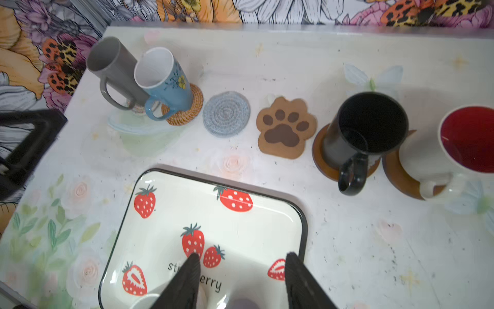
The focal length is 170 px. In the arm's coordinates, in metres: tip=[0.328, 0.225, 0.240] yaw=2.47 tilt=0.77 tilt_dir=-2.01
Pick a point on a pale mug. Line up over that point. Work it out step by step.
Pale mug: at (446, 156)
Spot straight below the gripper: (268, 229)
Error right in the picture ≈ 0.220 m
Error up in the picture ≈ 0.086 m
Picture right, in the arm's axes = (cos(yaw), sin(yaw)) = (cos(2.47), sin(2.47)) = (-0.783, 0.622)
Picture up, in the arm's axes = (-sin(yaw), cos(yaw)) = (-0.622, -0.783)
Move = error right · picture right + error up · picture up = 0.220 · (-0.783, 0.622) + 0.086 · (-0.622, -0.783) = (-0.226, 0.070) m
New position = tip + move = (0.328, 0.225) + (-0.226, 0.070) = (0.102, 0.295) m
Distance to move = √((-0.226)² + 0.070²) = 0.237 m
Lined up already (within 0.02 m)? 0.237 ≥ 0.02, so no
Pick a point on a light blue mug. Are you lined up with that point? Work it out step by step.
Light blue mug: at (153, 68)
Spot straight below the gripper: (268, 229)
Error right in the picture ≈ -0.209 m
Error up in the picture ≈ 0.292 m
Picture right, in the arm's axes = (cos(yaw), sin(yaw)) = (cos(2.47), sin(2.47)) = (-0.783, 0.622)
Picture up, in the arm's axes = (-sin(yaw), cos(yaw)) = (-0.622, -0.783)
Move = error right · picture right + error up · picture up = -0.209 · (-0.783, 0.622) + 0.292 · (-0.622, -0.783) = (-0.018, -0.359) m
New position = tip + move = (0.328, 0.225) + (-0.018, -0.359) = (0.310, -0.134) m
Distance to move = √((-0.018)² + (-0.359)²) = 0.359 m
Lined up (within 0.02 m)? 0.359 ≥ 0.02, so no
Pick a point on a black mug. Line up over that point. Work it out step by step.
Black mug: at (368, 130)
Spot straight below the gripper: (268, 229)
Error right in the picture ≈ 0.172 m
Error up in the picture ≈ 0.147 m
Picture right, in the arm's axes = (cos(yaw), sin(yaw)) = (cos(2.47), sin(2.47)) = (-0.783, 0.622)
Picture up, in the arm's axes = (-sin(yaw), cos(yaw)) = (-0.622, -0.783)
Move = error right · picture right + error up · picture up = 0.172 · (-0.783, 0.622) + 0.147 · (-0.622, -0.783) = (-0.226, -0.008) m
New position = tip + move = (0.328, 0.225) + (-0.226, -0.008) = (0.102, 0.217) m
Distance to move = √((-0.226)² + (-0.008)²) = 0.226 m
Lined up already (within 0.02 m)? 0.226 ≥ 0.02, so no
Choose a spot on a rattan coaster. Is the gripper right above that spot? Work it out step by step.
Rattan coaster: at (182, 117)
Spot straight below the gripper: (268, 229)
Error right in the picture ≈ -0.188 m
Error up in the picture ≈ 0.232 m
Picture right, in the arm's axes = (cos(yaw), sin(yaw)) = (cos(2.47), sin(2.47)) = (-0.783, 0.622)
Picture up, in the arm's axes = (-sin(yaw), cos(yaw)) = (-0.622, -0.783)
Move = error right · picture right + error up · picture up = -0.188 · (-0.783, 0.622) + 0.232 · (-0.622, -0.783) = (0.003, -0.299) m
New position = tip + move = (0.328, 0.225) + (0.003, -0.299) = (0.331, -0.074) m
Distance to move = √(0.003² + (-0.299)²) = 0.299 m
Lined up (within 0.02 m)? 0.299 ≥ 0.02, so no
